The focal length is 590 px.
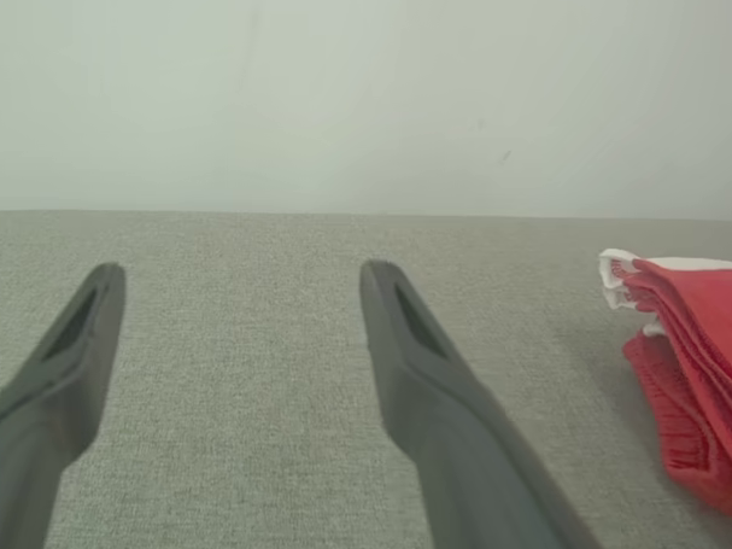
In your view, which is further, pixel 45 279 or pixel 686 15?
pixel 686 15

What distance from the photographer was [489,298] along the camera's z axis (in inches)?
14.88

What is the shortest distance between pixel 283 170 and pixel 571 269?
32.7 centimetres

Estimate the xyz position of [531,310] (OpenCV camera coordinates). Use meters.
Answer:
(0.094, 0.021, 0.374)

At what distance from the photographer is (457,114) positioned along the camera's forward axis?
64.9 centimetres

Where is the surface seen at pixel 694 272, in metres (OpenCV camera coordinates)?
(0.152, -0.001, 0.314)

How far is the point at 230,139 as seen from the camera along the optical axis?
2.018ft

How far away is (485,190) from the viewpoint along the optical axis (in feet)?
2.282

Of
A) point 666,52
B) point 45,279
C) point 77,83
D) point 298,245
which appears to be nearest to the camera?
point 45,279

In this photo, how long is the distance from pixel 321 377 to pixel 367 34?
0.415 metres

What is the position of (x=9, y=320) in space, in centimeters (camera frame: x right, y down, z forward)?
(-20.3, 2.7, 30.6)

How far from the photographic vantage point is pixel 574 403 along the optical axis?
1.000 ft

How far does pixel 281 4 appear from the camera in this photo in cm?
56.3

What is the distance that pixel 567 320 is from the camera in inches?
14.52

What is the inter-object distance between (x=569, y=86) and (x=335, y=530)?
560mm

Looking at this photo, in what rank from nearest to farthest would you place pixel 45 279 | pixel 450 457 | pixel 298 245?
pixel 450 457, pixel 45 279, pixel 298 245

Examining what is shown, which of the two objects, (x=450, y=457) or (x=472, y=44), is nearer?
(x=450, y=457)

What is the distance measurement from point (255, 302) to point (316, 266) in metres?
0.064

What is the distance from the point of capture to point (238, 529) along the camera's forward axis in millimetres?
220

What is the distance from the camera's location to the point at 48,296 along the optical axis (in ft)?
1.082

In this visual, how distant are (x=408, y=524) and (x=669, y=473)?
11.1cm

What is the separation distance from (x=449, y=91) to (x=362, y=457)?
0.471 meters
